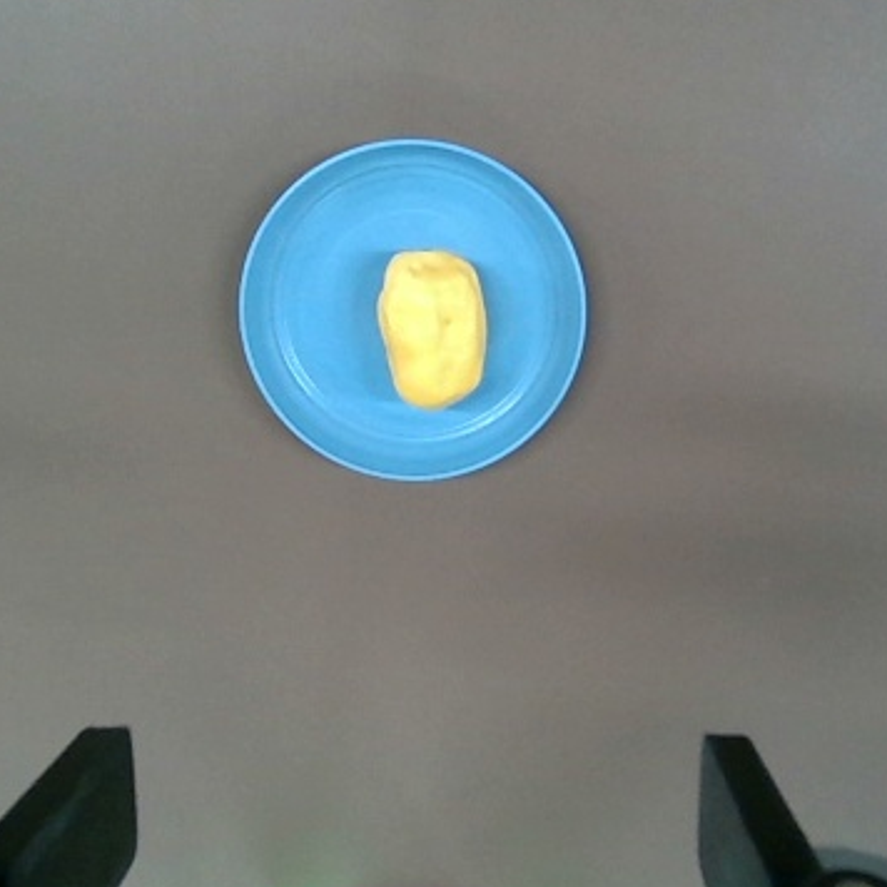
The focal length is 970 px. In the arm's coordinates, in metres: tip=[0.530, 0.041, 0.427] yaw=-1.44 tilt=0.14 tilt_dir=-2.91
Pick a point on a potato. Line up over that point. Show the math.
Potato: at (429, 302)
Spot straight below the gripper: (453, 338)
Offset right in the picture ≈ -0.013 m
Offset up in the picture ≈ 0.020 m
Picture right, in the arm's axes = (cos(yaw), sin(yaw)) = (cos(-1.44), sin(-1.44)) = (0.130, -0.991)
Picture up, in the arm's axes = (-sin(yaw), cos(yaw)) = (0.991, 0.130)
Move = offset right × picture right + offset up × picture up = -0.013 × (0.130, -0.991) + 0.020 × (0.991, 0.130) = (0.018, 0.015) m
New position = tip + move = (0.530, 0.041) + (0.018, 0.015) = (0.548, 0.056) m
Distance to move = √(0.018² + 0.015²) = 0.023 m
Lined up already (within 0.02 m)? 0.023 ≥ 0.02, so no
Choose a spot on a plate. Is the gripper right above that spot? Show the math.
Plate: at (397, 195)
Spot straight below the gripper: (453, 338)
Offset right in the picture ≈ -0.031 m
Offset up in the picture ≈ 0.077 m
Picture right, in the arm's axes = (cos(yaw), sin(yaw)) = (cos(-1.44), sin(-1.44)) = (0.130, -0.991)
Picture up, in the arm's axes = (-sin(yaw), cos(yaw)) = (0.991, 0.130)
Move = offset right × picture right + offset up × picture up = -0.031 × (0.130, -0.991) + 0.077 × (0.991, 0.130) = (0.072, 0.041) m
New position = tip + move = (0.530, 0.041) + (0.072, 0.041) = (0.602, 0.082) m
Distance to move = √(0.072² + 0.041²) = 0.083 m
Lined up (within 0.02 m)? 0.083 ≥ 0.02, so no
